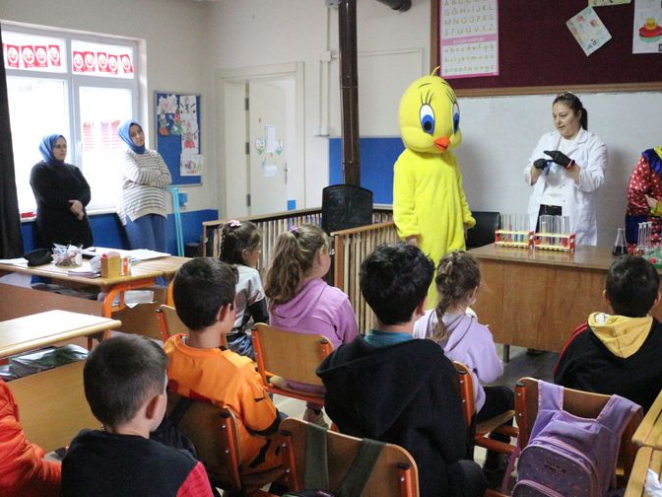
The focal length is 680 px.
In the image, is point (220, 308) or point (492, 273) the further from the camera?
point (492, 273)

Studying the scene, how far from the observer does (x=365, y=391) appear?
1519mm

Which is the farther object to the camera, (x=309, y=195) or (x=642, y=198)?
(x=309, y=195)

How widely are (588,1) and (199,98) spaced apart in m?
3.87

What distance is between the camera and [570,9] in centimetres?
486

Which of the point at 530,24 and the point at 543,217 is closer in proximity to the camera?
the point at 543,217

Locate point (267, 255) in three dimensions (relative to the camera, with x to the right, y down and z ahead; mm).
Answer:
(-438, 51, 4720)

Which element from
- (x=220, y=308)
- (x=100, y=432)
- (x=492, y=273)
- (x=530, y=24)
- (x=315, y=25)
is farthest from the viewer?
(x=315, y=25)

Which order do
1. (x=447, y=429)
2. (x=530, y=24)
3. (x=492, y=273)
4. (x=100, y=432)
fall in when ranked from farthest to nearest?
(x=530, y=24) > (x=492, y=273) > (x=447, y=429) > (x=100, y=432)

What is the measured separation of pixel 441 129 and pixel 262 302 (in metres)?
2.11

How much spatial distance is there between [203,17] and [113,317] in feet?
14.1

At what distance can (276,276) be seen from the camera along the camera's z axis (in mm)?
2565

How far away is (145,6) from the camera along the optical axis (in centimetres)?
635

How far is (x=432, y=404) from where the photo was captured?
1.53m

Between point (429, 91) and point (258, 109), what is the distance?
2.91 meters

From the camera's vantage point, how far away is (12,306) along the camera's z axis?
3.96 metres

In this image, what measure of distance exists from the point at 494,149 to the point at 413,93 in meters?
1.07

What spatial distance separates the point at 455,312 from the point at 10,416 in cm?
134

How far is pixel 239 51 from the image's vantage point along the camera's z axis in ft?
22.3

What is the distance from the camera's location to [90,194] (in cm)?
546

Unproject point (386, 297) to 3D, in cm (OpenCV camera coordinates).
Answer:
(13, 12, 163)

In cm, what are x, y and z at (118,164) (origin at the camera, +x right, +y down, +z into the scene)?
(-200, -80, 648)

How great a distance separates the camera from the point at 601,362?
1949mm
